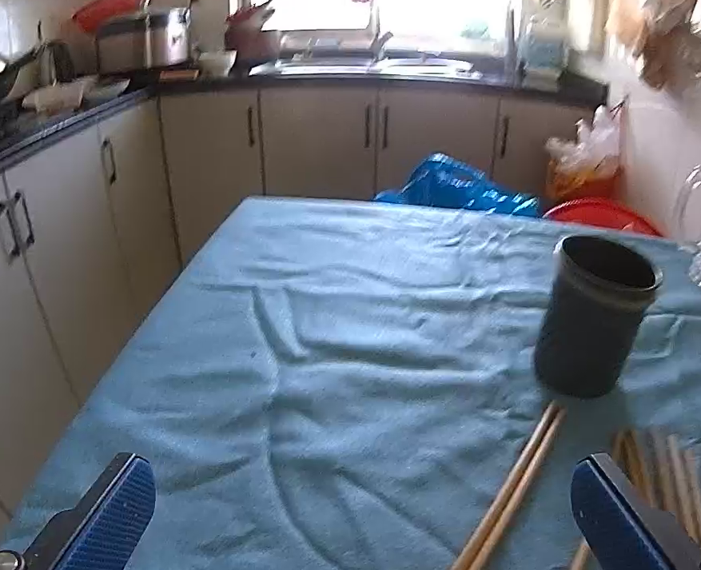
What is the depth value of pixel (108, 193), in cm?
about 127.1cm
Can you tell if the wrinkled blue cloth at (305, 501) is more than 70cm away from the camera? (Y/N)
N
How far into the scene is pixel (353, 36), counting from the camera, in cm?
about 190.3cm
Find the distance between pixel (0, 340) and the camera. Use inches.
about 33.9in
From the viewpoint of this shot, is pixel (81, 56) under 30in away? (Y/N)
N
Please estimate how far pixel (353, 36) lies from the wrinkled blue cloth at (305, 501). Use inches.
about 79.5in
